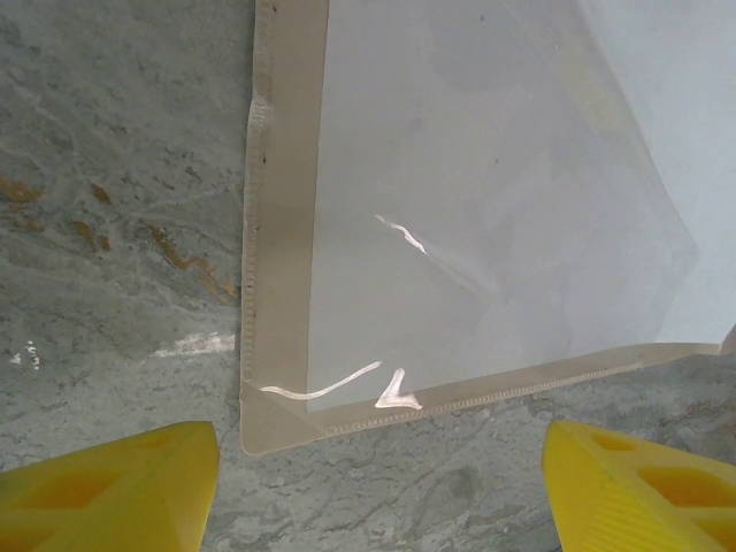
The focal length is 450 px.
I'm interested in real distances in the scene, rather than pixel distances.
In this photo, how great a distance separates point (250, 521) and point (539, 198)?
144mm

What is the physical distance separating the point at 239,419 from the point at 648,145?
17.4 centimetres

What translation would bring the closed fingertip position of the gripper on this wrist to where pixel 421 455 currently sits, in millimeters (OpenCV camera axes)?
(17, 33, 78)

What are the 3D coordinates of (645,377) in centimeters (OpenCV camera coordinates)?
(14.0, 5.2, 23.0)

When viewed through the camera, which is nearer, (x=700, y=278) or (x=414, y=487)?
(x=414, y=487)

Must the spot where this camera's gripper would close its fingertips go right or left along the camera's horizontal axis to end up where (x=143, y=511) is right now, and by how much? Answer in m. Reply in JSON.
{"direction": "left", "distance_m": 0.036}

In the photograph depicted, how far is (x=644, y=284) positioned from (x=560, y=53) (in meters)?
0.115

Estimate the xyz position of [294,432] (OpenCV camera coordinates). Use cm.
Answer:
(-2.5, 4.9, 14.0)

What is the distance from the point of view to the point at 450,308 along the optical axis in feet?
0.498

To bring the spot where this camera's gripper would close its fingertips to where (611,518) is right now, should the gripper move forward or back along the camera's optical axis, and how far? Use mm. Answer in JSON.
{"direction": "back", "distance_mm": 25}

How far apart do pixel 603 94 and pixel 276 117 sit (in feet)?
0.369

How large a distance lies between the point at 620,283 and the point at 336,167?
141mm

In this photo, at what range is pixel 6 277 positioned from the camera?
9.4 cm

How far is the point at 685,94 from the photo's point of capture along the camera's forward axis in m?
0.170

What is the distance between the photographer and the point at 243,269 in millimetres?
115

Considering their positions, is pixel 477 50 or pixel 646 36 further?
pixel 646 36

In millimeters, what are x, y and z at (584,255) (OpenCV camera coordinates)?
(82, -8, 175)

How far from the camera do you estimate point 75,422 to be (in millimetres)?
110

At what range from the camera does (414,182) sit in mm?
130

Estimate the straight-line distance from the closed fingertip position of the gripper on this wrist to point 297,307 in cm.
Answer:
4.8

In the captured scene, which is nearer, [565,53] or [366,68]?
[366,68]

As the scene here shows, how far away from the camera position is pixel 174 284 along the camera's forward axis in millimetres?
110

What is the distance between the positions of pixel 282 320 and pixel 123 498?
0.067 metres

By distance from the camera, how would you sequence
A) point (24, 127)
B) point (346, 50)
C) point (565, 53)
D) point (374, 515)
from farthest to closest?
point (374, 515) → point (565, 53) → point (346, 50) → point (24, 127)

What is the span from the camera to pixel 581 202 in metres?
0.164

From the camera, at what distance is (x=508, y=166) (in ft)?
0.469

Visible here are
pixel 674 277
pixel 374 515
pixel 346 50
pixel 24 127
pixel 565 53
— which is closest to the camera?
pixel 24 127
